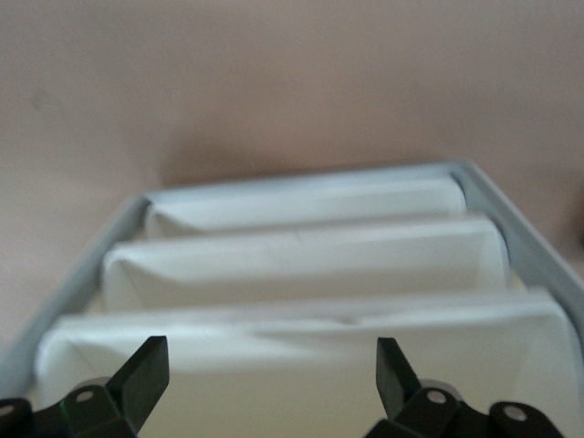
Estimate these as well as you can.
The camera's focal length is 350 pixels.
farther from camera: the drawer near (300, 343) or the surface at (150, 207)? The farther one is the surface at (150, 207).
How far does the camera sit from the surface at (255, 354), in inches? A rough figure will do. That's 7 inches.
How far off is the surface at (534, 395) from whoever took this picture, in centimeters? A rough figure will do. 18 centimeters from the camera.
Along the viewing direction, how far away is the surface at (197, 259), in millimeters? I'd estimate 238 millimeters.
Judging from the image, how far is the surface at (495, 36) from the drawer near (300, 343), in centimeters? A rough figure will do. Best guess: 23 centimeters.
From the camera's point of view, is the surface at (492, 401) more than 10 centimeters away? yes
